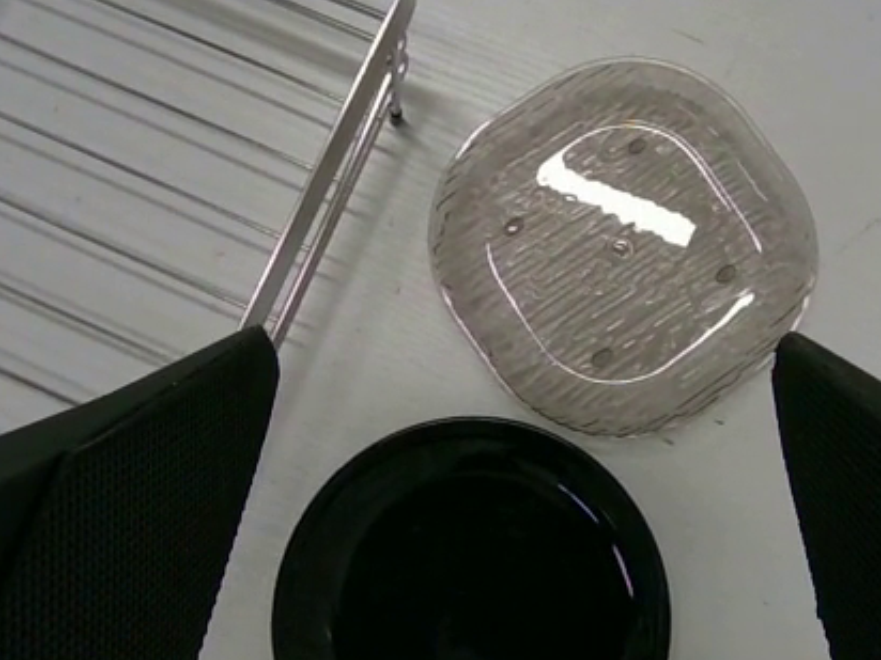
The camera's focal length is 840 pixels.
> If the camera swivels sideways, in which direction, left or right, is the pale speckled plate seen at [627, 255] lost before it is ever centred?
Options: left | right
left
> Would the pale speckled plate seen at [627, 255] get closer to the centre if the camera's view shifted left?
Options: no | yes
no
